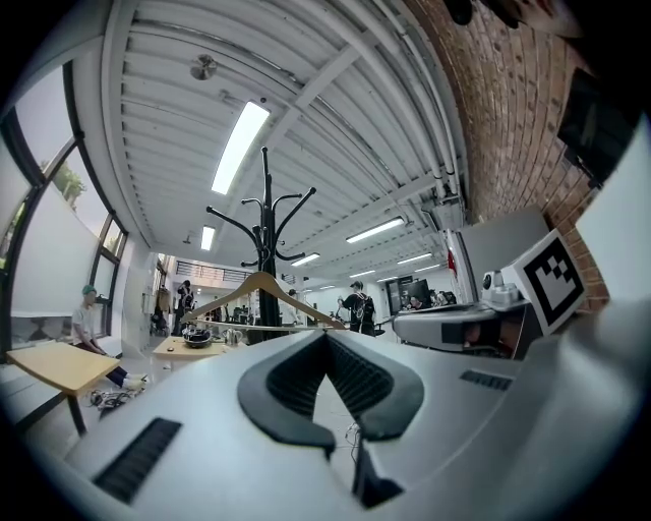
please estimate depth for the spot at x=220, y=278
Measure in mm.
Close to 3695 mm.

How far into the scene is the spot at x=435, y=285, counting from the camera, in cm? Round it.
Approximately 389 cm.

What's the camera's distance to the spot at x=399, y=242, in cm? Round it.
Roughly 362 cm.

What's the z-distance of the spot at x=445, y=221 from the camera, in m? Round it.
Looks like 2.70 m.

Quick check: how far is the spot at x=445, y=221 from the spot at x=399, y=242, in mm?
Approximately 1194 mm.

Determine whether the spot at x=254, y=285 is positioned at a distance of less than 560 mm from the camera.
Yes.

